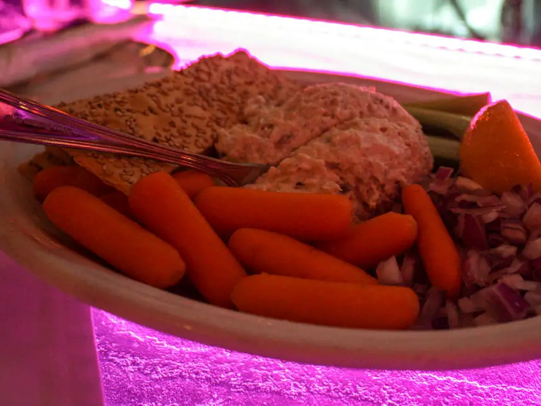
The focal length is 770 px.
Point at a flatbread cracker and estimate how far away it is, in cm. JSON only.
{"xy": [175, 111], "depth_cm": 34.0}
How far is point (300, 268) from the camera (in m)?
0.265
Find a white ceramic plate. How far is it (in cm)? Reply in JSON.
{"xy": [344, 346], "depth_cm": 22.2}
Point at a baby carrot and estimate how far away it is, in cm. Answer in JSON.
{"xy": [328, 303], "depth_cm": 24.3}
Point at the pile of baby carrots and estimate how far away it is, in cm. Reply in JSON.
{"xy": [254, 244], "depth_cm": 26.9}
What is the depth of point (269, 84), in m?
0.383
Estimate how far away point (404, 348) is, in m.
0.222
